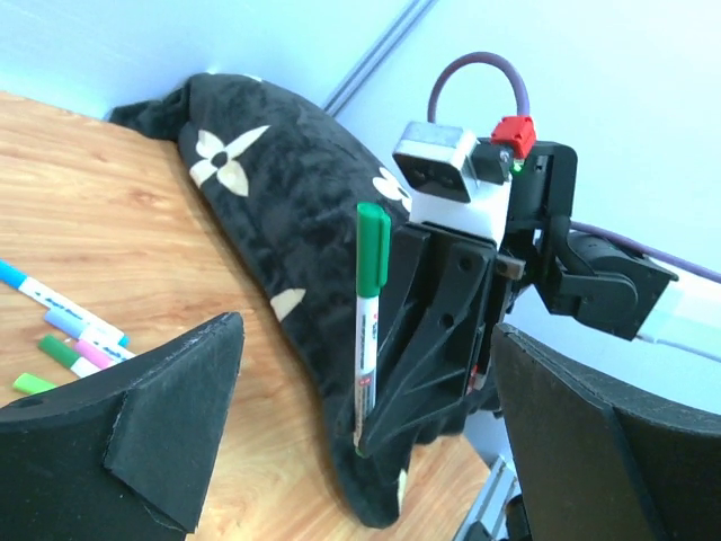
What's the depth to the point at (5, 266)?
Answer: 353 mm
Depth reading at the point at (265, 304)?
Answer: 591 mm
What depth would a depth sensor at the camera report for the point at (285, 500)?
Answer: 401 mm
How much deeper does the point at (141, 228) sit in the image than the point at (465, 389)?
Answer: 246 mm
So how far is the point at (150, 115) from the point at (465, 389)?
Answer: 628 mm
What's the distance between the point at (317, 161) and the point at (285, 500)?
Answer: 405 mm
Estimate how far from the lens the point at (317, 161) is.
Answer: 589 mm
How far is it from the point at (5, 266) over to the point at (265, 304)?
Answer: 289 mm
